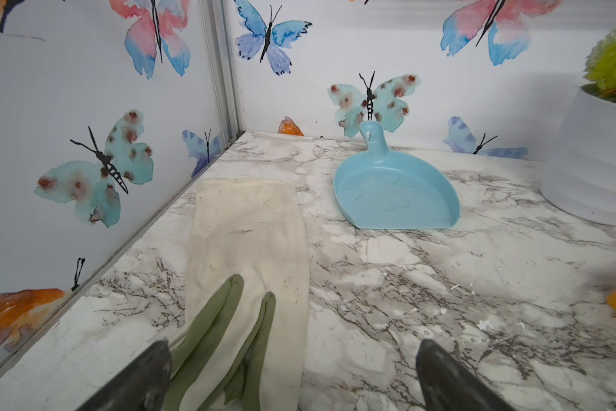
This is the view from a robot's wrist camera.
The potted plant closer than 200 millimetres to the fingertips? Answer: no
